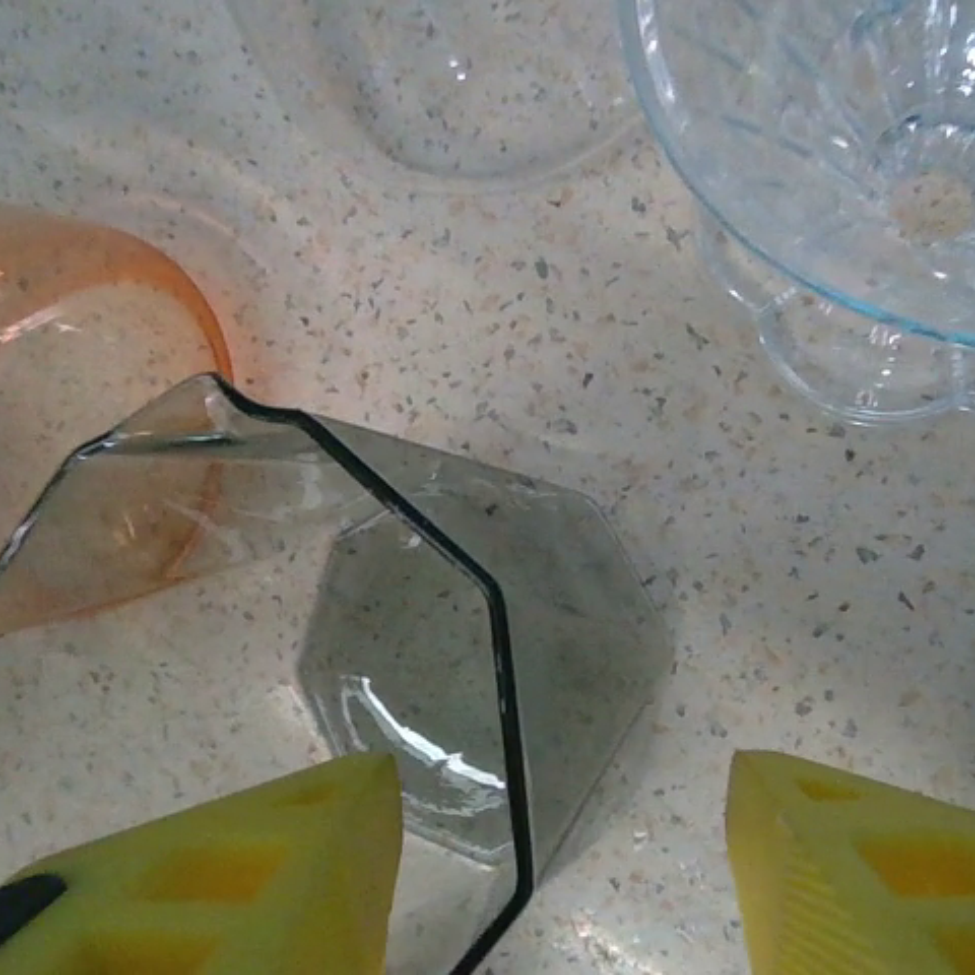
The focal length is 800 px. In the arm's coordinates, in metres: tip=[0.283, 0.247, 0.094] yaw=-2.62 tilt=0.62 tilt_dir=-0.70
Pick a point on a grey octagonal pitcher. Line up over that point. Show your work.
Grey octagonal pitcher: pixel (315, 673)
Where the gripper would land: (652, 698)
Gap right in the image ≈ -0.083 m
Gap up in the image ≈ 0.004 m
Image right, in the arm's axes = (cos(yaw), sin(yaw)) = (cos(-2.62), sin(-2.62)) = (-0.867, -0.498)
Image up, in the arm's axes = (-sin(yaw), cos(yaw)) = (0.498, -0.867)
Move = gap right * image right + gap up * image up = -0.083 * (-0.867, -0.498) + 0.004 * (0.498, -0.867) = (0.074, 0.038) m
Goal = tip + move = (0.283, 0.247) + (0.074, 0.038) = (0.357, 0.285) m
Distance to move = sqrt(0.074^2 + 0.038^2) = 0.083 m
Lined up before moving (within 0.02 m)? 0.083 >= 0.02, so no
